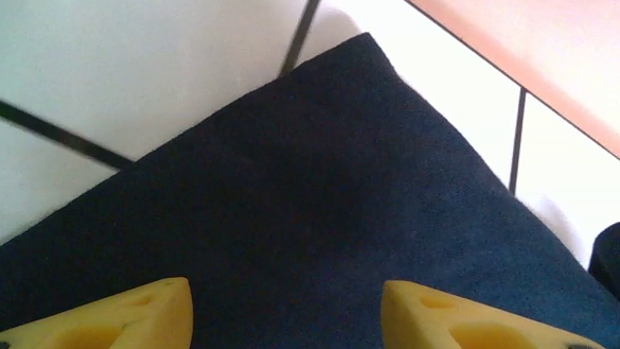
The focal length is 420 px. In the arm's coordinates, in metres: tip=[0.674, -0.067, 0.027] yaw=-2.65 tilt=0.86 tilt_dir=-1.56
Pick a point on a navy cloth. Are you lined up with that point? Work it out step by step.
Navy cloth: at (335, 198)
Going straight down, the gripper lands at: (261, 297)
Gap right in the picture ≈ 0.023 m
Gap up in the picture ≈ 0.025 m
Picture right, in the arm's axes = (cos(yaw), sin(yaw)) = (cos(-2.65), sin(-2.65)) = (-0.882, -0.472)
Picture up, in the arm's axes = (-sin(yaw), cos(yaw)) = (0.472, -0.882)
Move = gap right × picture right + gap up × picture up = 0.023 × (-0.882, -0.472) + 0.025 × (0.472, -0.882) = (-0.008, -0.033) m
New position = tip + move = (0.674, -0.067) + (-0.008, -0.033) = (0.666, -0.100) m
Distance to move = √((-0.008)² + (-0.033)²) = 0.034 m
Lined up (within 0.02 m)? 0.034 ≥ 0.02, so no
